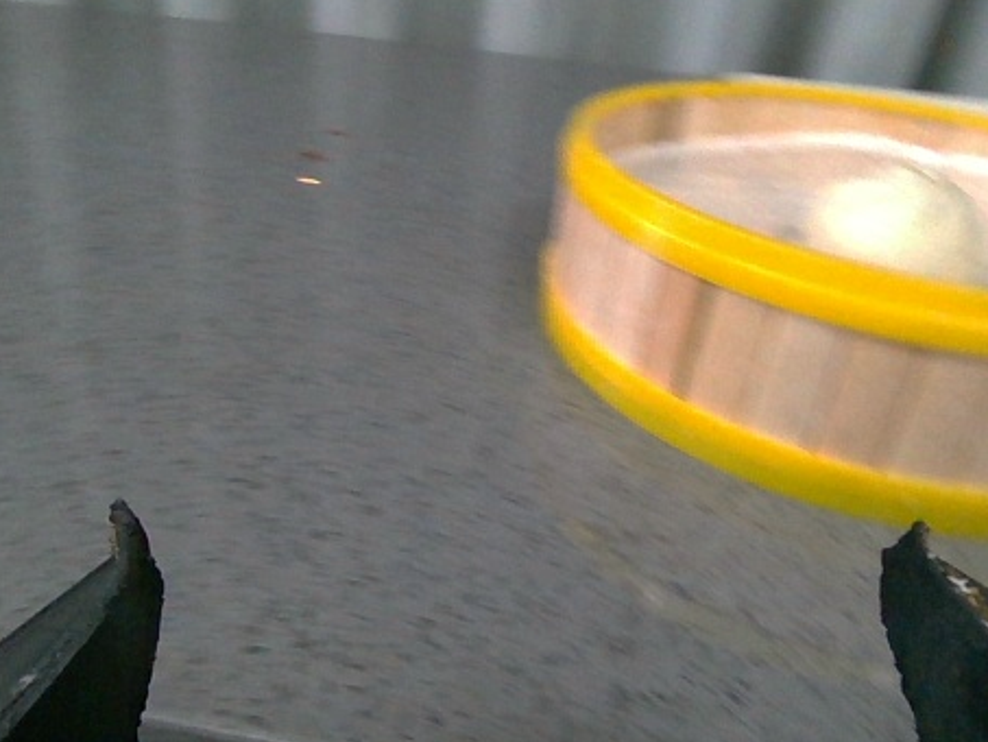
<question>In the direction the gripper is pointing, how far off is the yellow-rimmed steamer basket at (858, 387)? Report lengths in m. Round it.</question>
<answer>0.11</answer>
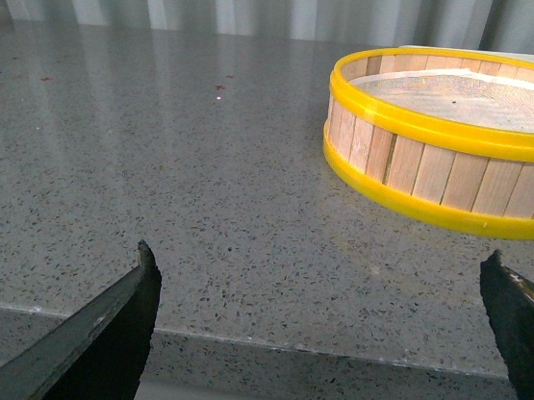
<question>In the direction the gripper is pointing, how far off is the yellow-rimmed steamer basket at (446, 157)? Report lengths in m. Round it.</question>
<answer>0.12</answer>
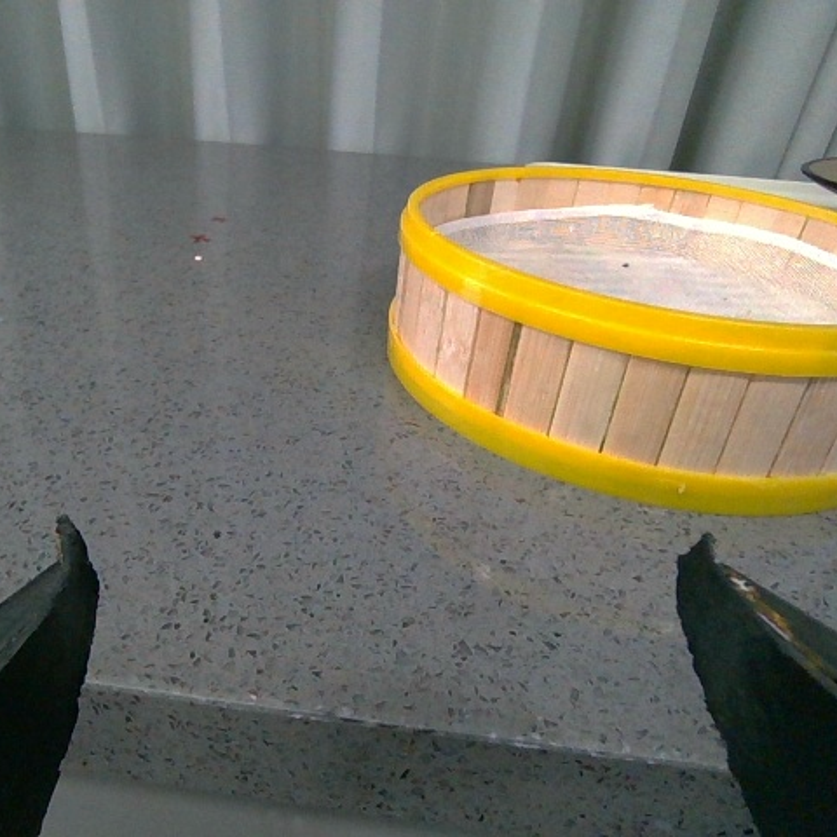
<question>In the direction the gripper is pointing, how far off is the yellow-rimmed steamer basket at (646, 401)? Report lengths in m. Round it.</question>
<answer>0.12</answer>
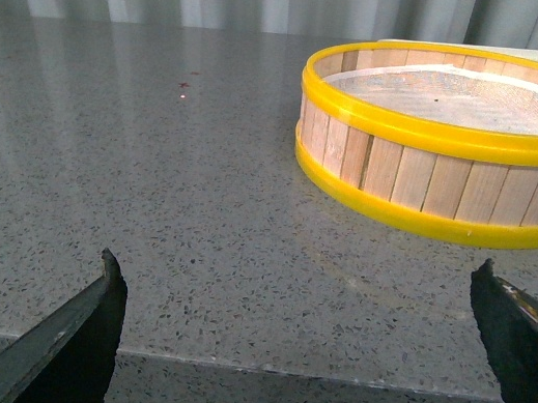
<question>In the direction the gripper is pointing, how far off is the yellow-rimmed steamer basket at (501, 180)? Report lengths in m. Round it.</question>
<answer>0.11</answer>
